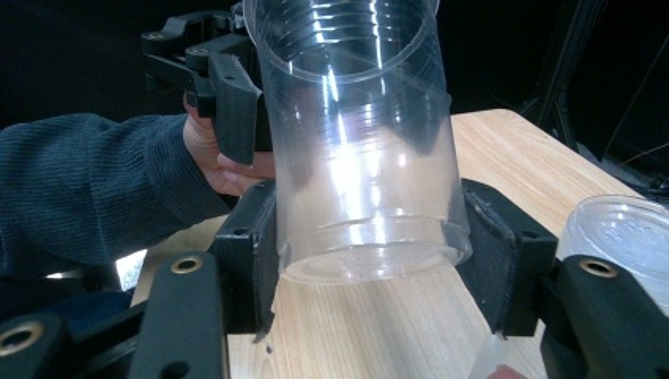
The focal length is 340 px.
### Depth reading at the cup at x=622, y=229? (Unit: cm)
~13.3 centimeters.

### Guess how far pixel x=111, y=232 is from the lens. (Unit: cm)
~28.6 centimeters.

### Is the gap between the camera and pixel x=567, y=299 smaller than 10 centimeters? Write 1 for yes and 0 for no.
1

### Is pixel x=399, y=105 nearer than 20 centimeters to the camera or not? Write 1 for yes and 0 for no.
1

### Which is nearer to the camera, would you say: pixel x=565, y=354 or pixel x=336, y=307?
Pixel x=565, y=354.

### Which is closer to the camera if you compare pixel x=114, y=292 and pixel x=450, y=240?
Pixel x=450, y=240.

### how far away is the cup at x=622, y=229 from pixel x=567, y=299
(Unit: cm)
~9.8 centimeters.

